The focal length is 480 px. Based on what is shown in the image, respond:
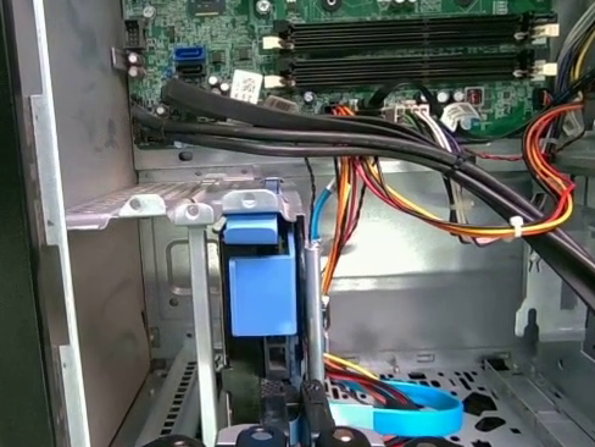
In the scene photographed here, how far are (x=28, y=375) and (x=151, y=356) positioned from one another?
0.582ft

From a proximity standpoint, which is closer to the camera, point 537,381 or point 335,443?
point 335,443

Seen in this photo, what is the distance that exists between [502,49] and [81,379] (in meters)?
0.27

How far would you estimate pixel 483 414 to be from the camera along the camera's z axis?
27.6 cm

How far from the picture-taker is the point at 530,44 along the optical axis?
27.4 centimetres

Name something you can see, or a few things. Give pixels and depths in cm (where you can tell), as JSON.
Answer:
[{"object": "disk", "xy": [260, 291], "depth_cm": 15.6}, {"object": "drive cage", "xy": [134, 205], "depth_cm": 15.0}, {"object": "flat blue cable", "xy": [435, 418]}]

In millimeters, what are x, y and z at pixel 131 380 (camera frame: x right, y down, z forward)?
(-92, 86, 262)

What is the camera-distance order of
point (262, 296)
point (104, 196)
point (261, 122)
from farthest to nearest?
point (104, 196)
point (261, 122)
point (262, 296)

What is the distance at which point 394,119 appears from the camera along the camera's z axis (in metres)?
0.27

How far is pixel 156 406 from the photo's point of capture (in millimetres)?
253

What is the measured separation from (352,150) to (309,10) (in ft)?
0.34

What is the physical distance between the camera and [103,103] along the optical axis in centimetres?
24.3

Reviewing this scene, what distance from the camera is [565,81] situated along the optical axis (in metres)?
0.28

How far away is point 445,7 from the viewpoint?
0.908 feet

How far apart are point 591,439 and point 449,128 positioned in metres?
0.17

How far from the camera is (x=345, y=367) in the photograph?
0.723ft

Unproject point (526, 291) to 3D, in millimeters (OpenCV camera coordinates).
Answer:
(120, 35, 263)
